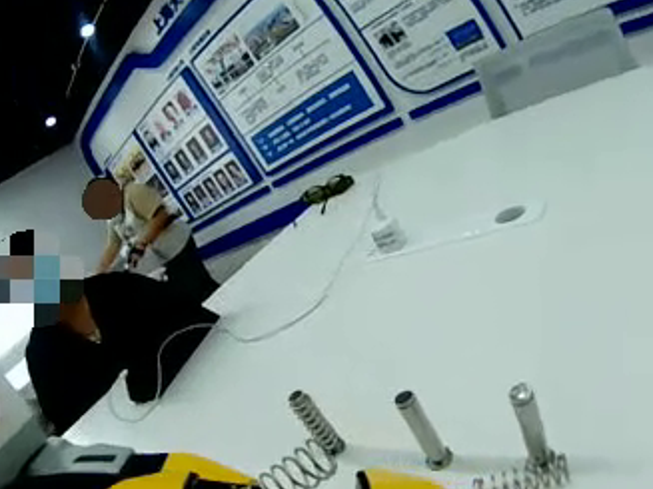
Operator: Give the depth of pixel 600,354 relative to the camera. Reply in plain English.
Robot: About 220 mm.
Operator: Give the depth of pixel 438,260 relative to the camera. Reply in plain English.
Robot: That's 477 mm.
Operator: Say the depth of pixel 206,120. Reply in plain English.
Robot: 3120 mm from the camera.
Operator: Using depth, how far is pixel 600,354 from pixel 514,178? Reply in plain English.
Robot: Around 389 mm.
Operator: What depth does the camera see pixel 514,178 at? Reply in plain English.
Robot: Somewhere near 561 mm.
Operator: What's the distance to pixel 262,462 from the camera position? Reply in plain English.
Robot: Maybe 309 mm.
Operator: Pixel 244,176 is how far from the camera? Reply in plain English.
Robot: Roughly 3287 mm.
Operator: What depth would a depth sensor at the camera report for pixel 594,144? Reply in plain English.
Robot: That's 504 mm.
